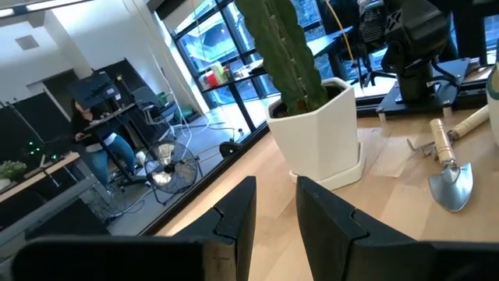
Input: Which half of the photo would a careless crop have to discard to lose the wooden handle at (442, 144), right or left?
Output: right
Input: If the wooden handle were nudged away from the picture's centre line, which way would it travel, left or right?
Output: right
